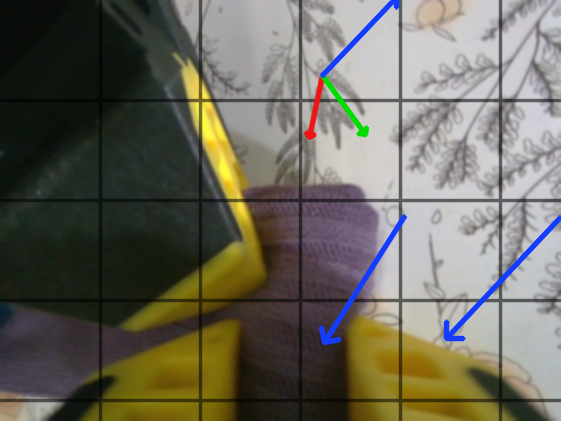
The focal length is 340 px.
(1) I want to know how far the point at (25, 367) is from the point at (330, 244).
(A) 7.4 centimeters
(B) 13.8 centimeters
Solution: (B) 13.8 centimeters
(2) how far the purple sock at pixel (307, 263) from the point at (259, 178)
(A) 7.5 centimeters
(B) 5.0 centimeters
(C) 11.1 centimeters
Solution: (B) 5.0 centimeters
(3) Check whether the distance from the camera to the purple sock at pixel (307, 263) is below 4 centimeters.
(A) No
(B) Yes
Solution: (A) No
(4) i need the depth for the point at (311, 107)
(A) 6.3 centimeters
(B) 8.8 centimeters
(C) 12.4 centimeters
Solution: (C) 12.4 centimeters
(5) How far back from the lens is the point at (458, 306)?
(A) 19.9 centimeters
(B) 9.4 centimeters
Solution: (B) 9.4 centimeters
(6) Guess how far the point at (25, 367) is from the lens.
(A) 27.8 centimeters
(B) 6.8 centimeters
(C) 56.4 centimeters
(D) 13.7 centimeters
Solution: (D) 13.7 centimeters
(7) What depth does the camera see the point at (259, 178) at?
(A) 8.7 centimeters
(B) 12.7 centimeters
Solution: (B) 12.7 centimeters
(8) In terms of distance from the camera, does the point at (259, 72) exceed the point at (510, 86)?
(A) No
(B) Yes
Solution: (B) Yes
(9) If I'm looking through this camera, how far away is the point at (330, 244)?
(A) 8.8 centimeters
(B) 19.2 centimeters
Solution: (A) 8.8 centimeters
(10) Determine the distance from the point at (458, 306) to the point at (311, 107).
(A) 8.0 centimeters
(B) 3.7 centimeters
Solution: (A) 8.0 centimeters
